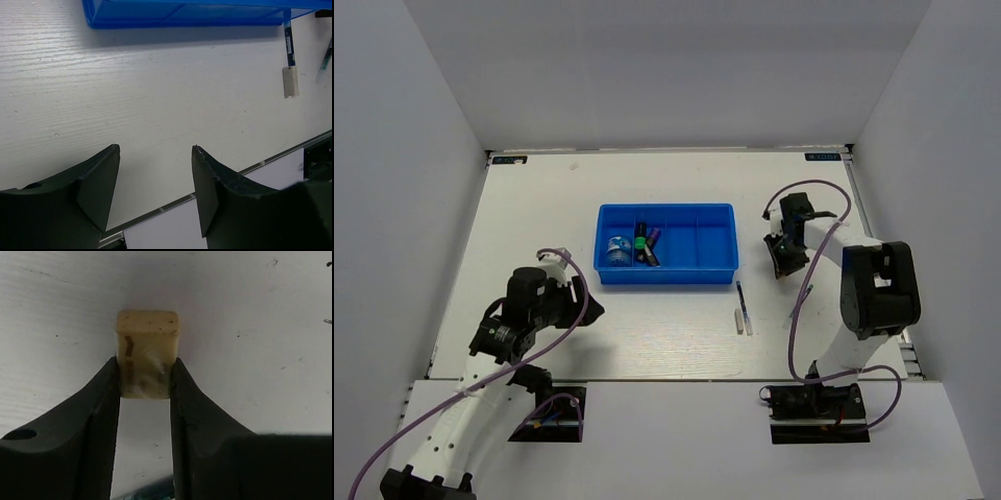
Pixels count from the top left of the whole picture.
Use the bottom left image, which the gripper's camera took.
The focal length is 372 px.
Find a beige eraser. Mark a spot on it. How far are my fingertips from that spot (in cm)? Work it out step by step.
Where the fingertips would meet: at (146, 366), depth ≈ 14.9 cm
Beige eraser: at (148, 341), depth ≈ 13.2 cm
Ahead = object depth - fingertip depth = 13.2 - 14.9 = -1.7 cm
Right of the fingertips ≈ 0.2 cm
Down from the fingertips ≈ -1.1 cm
Distance = sqrt(ahead^2 + right^2 + down^2) = sqrt((-1.7)^2 + 0.2^2 + (-1.1)^2) = 2.0 cm
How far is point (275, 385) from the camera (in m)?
0.160
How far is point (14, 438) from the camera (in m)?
0.075
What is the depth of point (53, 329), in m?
0.140
